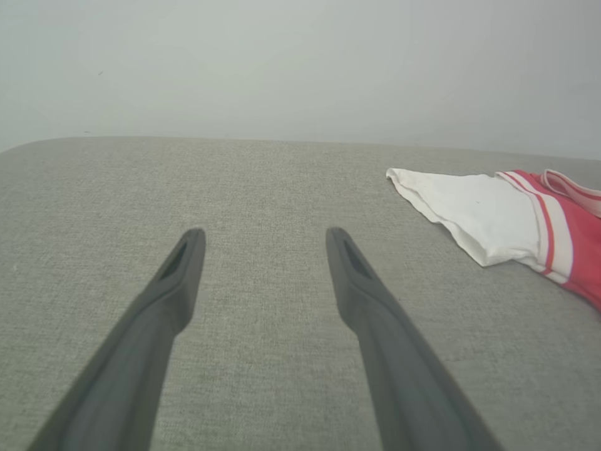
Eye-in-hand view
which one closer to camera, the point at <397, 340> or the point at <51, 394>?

The point at <397, 340>

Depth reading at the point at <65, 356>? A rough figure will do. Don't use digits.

Six inches

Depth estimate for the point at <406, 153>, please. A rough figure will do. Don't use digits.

Sixteen inches

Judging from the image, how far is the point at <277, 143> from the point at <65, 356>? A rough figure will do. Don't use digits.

Thirteen inches

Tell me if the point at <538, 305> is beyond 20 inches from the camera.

Nope

